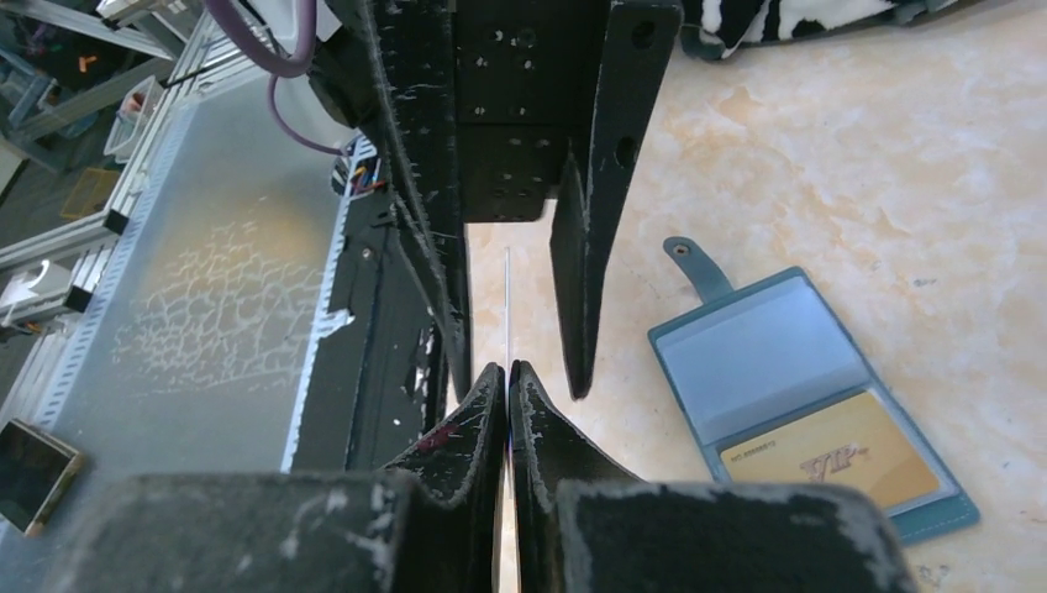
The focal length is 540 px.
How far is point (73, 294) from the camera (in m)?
0.65
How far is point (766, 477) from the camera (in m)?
0.28
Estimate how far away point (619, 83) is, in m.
0.15
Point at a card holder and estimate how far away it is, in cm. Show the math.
Location: (798, 419)
Opposite edges: (708, 464), (860, 352)
Span in the image = √((860 - 708)² + (464 - 352)²) = 189 px
Actual span ≈ 10.3 cm
Distance = focal length · actual span / span in the image = 540 · 10.3 / 189 = 29.4 cm
